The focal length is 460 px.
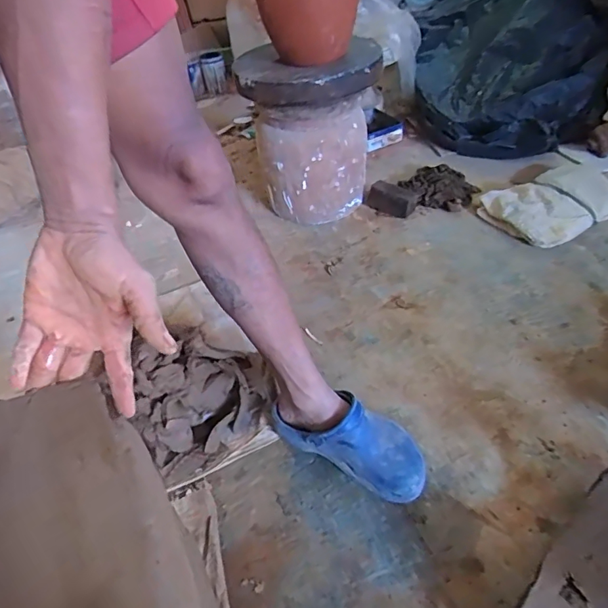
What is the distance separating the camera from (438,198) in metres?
1.15

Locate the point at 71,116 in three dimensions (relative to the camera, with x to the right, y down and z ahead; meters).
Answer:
(-0.171, -0.138, 0.335)

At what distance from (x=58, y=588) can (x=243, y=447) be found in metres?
0.49

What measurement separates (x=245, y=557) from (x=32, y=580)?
42.0 centimetres

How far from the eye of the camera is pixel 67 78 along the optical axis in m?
0.32

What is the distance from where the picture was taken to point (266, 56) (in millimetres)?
988

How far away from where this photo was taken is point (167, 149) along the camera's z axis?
0.46 metres

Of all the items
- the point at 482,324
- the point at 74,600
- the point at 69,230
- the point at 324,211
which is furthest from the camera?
the point at 324,211

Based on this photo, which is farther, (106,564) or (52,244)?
(52,244)

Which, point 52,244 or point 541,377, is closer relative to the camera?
point 52,244

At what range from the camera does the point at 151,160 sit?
1.538 feet

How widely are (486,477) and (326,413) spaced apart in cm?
25.7

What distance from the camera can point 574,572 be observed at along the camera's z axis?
0.54m

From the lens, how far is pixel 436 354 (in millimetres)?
852

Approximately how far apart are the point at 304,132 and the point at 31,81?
755mm

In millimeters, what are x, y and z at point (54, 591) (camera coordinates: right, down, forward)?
(-146, 168, 274)

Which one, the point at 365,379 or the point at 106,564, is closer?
the point at 106,564

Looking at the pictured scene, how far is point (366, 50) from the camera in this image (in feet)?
3.31

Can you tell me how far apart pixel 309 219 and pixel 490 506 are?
0.76 metres

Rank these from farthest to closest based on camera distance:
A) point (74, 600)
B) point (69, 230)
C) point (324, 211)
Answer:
point (324, 211) → point (69, 230) → point (74, 600)

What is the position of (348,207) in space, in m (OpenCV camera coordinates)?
(0.115, -0.249, 1.165)

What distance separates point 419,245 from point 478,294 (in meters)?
0.20

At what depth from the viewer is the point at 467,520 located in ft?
2.14
